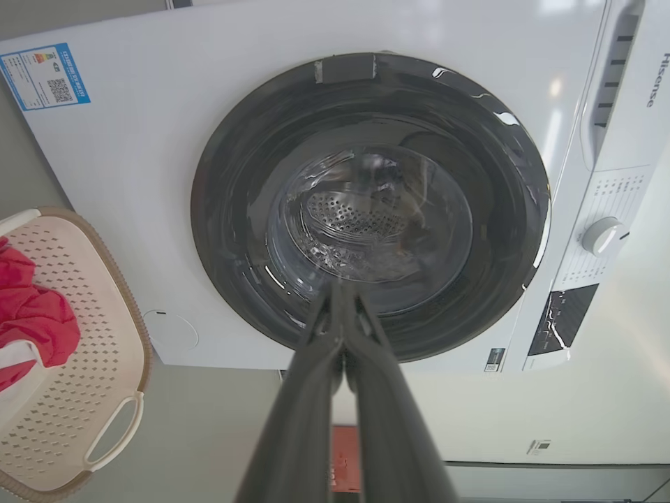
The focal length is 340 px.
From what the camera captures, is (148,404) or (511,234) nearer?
(511,234)

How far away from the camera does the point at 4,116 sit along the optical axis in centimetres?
45.2

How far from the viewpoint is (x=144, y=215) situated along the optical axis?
0.53 m

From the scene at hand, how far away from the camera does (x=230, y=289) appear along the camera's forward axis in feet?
1.85

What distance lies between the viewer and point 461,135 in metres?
0.38

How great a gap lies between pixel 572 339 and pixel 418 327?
11.16 inches

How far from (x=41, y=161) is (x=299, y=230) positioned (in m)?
0.40

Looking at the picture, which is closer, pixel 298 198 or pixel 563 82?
pixel 563 82

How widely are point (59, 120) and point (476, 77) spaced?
53.5cm

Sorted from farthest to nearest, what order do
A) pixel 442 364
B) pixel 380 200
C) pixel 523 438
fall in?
pixel 523 438 → pixel 442 364 → pixel 380 200

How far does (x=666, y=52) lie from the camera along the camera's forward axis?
0.33 m

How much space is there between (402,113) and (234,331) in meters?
0.50

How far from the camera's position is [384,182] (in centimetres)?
47.8

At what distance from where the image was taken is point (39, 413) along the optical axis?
46.2 centimetres

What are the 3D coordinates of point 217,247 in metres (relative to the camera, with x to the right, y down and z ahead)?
(-0.178, -0.006, 0.517)

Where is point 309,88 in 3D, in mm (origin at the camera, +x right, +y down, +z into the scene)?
(-28, -179, 366)

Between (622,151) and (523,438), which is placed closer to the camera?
(622,151)

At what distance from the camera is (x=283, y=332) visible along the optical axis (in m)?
0.61

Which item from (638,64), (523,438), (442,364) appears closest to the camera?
(638,64)

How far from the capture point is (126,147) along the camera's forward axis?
46.3cm

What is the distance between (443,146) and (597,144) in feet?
0.62

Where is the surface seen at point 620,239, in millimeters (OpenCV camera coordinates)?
(408, -16, 465)

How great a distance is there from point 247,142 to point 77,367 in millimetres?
431
